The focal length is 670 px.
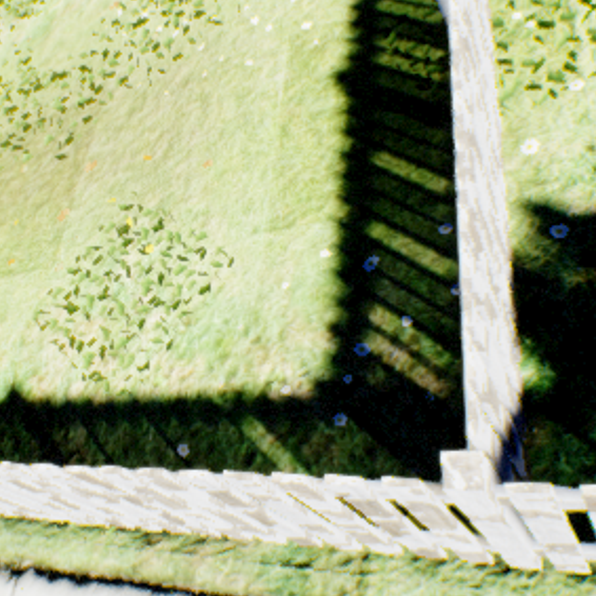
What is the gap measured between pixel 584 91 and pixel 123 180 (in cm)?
346

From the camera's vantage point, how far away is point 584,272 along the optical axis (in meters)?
3.82

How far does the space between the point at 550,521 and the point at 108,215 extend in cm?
418

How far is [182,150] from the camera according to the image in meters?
5.55

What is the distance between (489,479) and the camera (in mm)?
2328

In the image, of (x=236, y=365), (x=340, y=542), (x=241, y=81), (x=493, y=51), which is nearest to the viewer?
(x=340, y=542)

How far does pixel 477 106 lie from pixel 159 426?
104 inches

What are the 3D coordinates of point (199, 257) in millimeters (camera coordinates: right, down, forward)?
(-757, -304, 4895)

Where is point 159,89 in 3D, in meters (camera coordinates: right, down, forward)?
(-1.33, -1.97, 6.11)

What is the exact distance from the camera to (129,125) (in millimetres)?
6026

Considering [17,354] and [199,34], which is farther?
[199,34]

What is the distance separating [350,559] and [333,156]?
8.71 feet

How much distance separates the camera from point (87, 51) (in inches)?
276

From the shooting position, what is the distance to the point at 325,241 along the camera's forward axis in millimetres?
4538

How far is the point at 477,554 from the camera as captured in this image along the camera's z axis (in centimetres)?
315

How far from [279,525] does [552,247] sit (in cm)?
209

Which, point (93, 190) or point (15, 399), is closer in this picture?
point (15, 399)

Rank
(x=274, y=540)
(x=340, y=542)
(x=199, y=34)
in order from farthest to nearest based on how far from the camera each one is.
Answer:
(x=199, y=34) → (x=274, y=540) → (x=340, y=542)

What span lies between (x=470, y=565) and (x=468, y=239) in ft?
5.10

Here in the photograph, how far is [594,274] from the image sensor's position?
3.80 m

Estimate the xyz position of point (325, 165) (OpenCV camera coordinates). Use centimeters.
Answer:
(15, -95, 485)

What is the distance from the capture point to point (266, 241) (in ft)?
15.5

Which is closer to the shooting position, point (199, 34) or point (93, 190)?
point (93, 190)
